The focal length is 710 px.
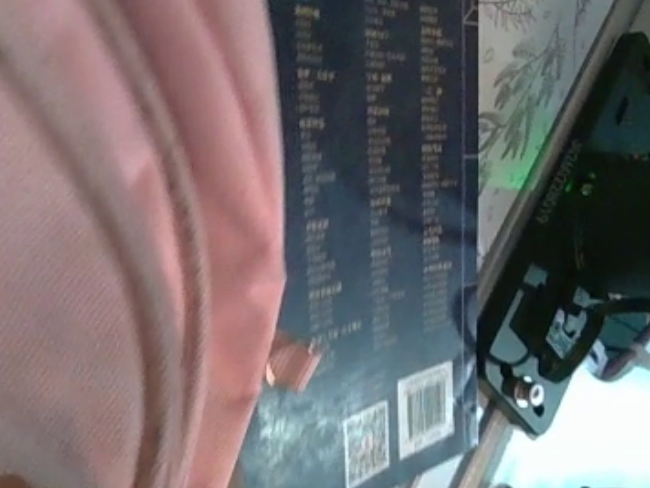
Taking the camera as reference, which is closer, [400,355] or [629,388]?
[400,355]

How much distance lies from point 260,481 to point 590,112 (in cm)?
23.8

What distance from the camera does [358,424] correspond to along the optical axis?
234 millimetres

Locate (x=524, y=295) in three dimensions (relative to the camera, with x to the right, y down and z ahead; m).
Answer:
(0.086, 0.022, 0.303)

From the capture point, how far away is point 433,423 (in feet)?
0.880

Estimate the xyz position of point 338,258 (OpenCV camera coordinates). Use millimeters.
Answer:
(4, 5, 221)

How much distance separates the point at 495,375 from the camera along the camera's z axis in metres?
0.295

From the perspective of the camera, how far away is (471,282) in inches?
11.03

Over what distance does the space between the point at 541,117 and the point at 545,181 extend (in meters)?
0.029

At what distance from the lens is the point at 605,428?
0.389 metres

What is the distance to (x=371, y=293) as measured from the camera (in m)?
0.234

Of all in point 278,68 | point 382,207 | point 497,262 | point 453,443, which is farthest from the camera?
point 497,262

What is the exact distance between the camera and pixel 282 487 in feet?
0.664

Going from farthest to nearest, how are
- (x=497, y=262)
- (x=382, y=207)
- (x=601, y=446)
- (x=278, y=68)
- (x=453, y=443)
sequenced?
1. (x=601, y=446)
2. (x=497, y=262)
3. (x=453, y=443)
4. (x=382, y=207)
5. (x=278, y=68)

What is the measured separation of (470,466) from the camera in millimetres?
303

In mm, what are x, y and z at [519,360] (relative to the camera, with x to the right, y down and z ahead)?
(84, 50, 304)

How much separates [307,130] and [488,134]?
11.0 cm

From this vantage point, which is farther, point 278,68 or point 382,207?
point 382,207

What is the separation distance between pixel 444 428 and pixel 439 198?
0.293 ft

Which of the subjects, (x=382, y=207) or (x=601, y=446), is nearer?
(x=382, y=207)

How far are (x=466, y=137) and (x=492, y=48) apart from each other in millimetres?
45

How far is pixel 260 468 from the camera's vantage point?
195mm

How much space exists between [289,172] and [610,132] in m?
0.206
